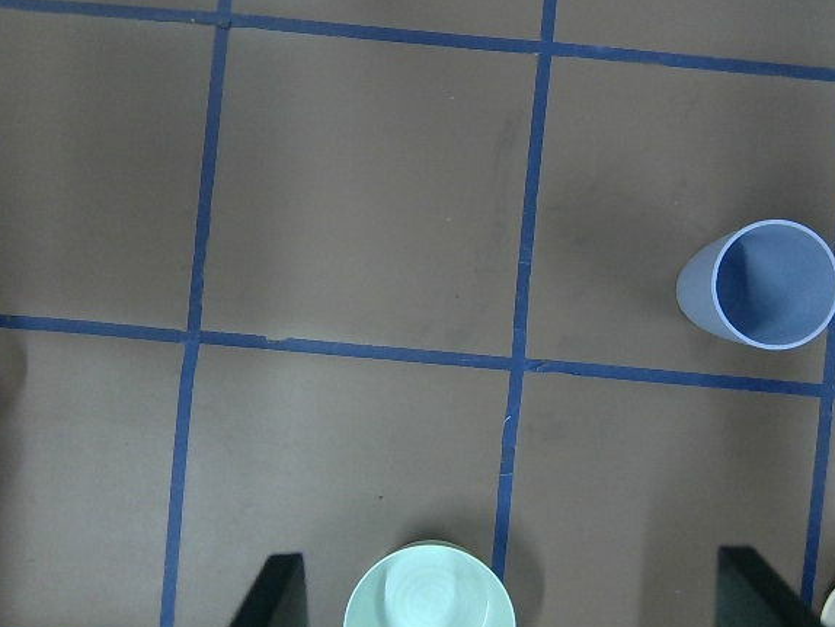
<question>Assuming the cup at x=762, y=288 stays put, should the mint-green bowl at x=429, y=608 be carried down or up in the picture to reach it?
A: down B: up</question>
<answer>B</answer>
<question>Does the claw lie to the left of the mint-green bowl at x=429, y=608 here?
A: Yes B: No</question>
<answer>B</answer>
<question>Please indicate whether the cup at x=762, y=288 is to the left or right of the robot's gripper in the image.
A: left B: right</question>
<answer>B</answer>
